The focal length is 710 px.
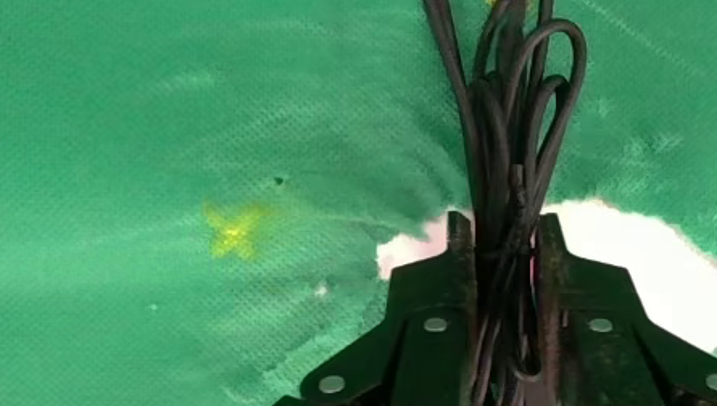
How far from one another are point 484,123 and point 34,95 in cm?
10.0

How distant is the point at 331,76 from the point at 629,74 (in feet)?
0.235

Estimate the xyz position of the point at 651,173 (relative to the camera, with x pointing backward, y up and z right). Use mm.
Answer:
(-166, 7, 72)

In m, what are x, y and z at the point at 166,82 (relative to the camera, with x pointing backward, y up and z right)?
(-0.167, 0.027, -0.042)

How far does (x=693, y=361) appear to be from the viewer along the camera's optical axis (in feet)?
0.321

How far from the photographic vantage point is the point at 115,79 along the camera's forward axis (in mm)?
167

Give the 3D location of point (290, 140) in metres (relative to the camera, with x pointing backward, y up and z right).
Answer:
(-0.167, 0.014, -0.015)

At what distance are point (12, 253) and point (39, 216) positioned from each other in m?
0.010

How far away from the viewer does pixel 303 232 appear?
0.169m

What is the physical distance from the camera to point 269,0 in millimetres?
165

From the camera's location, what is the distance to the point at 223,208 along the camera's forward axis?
0.168 m

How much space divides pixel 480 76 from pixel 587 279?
56mm

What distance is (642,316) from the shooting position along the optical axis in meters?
0.109

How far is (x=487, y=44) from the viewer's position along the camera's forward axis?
16.0cm

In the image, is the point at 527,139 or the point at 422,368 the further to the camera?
the point at 527,139

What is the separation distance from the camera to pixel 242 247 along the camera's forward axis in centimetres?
16.9

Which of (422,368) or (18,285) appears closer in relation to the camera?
(422,368)

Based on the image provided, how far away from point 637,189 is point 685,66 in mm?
32

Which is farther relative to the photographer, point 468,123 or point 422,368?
point 468,123

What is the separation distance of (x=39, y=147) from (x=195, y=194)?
35 millimetres

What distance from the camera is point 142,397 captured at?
0.562ft
